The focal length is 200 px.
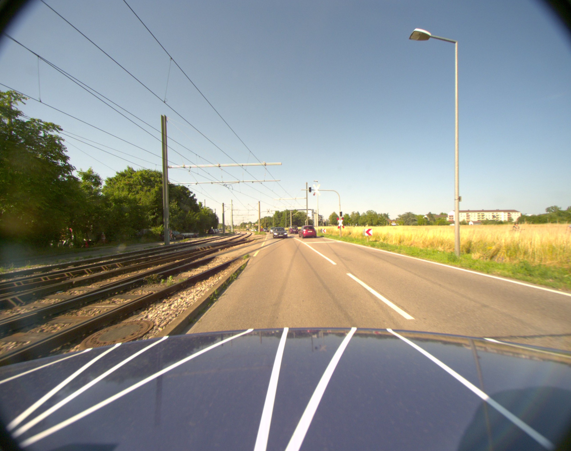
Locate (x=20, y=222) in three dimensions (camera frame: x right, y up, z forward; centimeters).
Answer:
(-1632, 29, 1228)

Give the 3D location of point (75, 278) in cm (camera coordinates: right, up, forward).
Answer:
(-769, -184, 732)

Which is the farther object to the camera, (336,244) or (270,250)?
(336,244)

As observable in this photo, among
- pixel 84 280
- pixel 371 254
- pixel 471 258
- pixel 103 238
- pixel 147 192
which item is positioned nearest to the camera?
pixel 84 280

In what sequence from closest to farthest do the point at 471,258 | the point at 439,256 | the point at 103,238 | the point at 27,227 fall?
the point at 471,258 < the point at 439,256 < the point at 27,227 < the point at 103,238

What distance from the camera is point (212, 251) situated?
14.3 meters

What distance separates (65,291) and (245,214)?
6283 cm

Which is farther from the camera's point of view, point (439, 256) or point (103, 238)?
point (103, 238)

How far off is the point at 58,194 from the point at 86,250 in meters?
7.58

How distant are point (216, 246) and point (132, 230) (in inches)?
659

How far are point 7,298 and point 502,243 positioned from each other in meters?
15.4

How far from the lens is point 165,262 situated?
34.1 feet

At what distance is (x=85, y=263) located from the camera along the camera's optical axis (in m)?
9.82

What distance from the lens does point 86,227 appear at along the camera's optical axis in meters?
20.9

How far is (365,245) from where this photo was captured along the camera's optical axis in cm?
1434

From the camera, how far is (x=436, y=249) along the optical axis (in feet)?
33.1

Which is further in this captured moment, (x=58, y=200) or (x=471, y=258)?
(x=58, y=200)

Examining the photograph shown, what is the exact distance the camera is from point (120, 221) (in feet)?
78.5

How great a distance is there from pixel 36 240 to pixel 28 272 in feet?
29.1

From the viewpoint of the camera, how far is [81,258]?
43.2 feet

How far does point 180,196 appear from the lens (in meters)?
38.9

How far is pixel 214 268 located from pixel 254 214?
60.1 m

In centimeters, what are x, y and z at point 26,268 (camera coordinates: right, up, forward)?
(-1285, -202, 990)
